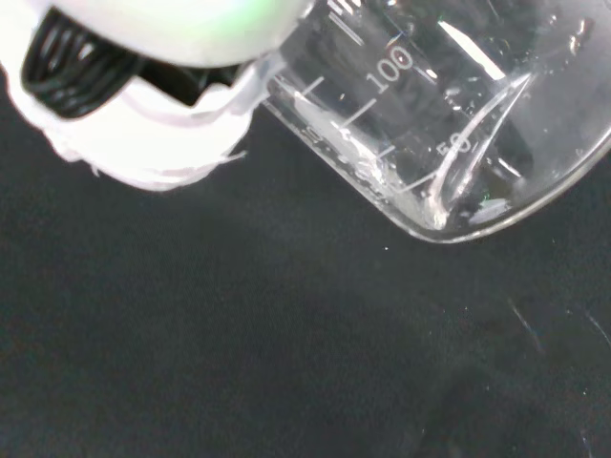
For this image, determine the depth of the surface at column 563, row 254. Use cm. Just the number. 26.4
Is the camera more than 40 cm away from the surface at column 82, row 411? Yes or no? no
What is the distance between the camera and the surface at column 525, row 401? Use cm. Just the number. 24.1
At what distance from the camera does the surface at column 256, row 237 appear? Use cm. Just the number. 24.2
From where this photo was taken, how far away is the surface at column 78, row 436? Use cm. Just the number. 20.9
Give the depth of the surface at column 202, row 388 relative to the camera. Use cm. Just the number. 22.1
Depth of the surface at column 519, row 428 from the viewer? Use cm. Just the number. 23.7
